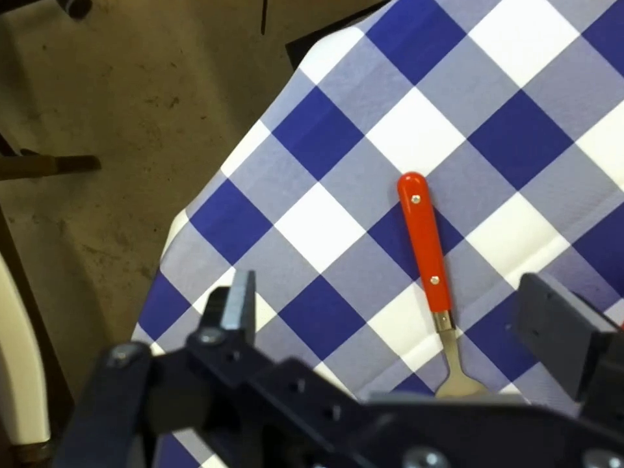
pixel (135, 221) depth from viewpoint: 1.123 meters
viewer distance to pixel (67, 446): 0.078 meters
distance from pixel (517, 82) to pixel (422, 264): 0.117 meters
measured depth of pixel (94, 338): 1.192 meters
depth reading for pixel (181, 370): 0.108 meters
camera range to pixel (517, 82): 0.276 meters
